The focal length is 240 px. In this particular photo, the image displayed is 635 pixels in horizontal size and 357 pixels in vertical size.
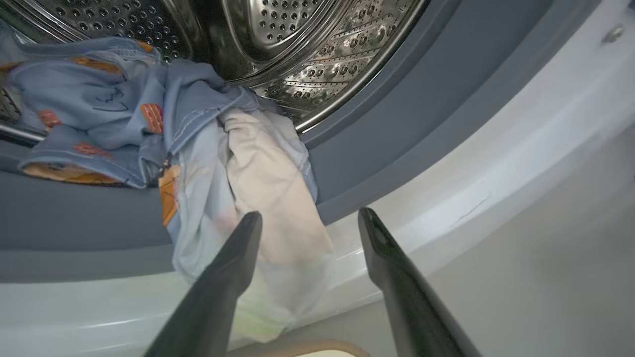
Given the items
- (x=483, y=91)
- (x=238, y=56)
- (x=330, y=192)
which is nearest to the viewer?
(x=483, y=91)

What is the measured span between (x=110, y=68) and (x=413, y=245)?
0.30 m

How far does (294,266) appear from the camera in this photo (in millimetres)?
125

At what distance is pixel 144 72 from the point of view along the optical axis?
212 millimetres

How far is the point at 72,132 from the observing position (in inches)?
6.82

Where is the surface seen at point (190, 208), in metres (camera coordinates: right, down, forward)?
(-0.066, 0.020, 0.131)

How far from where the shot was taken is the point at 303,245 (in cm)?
12.9

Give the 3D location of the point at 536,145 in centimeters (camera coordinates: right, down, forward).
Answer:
(14.6, -1.7, 15.5)

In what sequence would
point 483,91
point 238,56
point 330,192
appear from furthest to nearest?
1. point 238,56
2. point 330,192
3. point 483,91

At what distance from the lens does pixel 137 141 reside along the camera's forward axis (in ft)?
0.63

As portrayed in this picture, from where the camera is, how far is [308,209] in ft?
0.45

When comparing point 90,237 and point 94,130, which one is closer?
point 90,237

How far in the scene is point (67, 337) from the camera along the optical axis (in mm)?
145

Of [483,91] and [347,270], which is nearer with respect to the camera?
[483,91]

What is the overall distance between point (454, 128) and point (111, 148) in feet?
0.76

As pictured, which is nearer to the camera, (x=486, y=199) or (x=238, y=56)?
(x=486, y=199)

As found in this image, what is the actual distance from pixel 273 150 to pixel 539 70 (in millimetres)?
136

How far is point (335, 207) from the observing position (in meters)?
0.15

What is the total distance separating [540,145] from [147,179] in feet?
0.87

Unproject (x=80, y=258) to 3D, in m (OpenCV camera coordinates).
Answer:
(-0.113, 0.042, 0.114)

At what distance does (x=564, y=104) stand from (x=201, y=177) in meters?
0.21

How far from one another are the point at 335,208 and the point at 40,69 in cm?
24.4

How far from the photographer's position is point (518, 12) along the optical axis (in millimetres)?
100
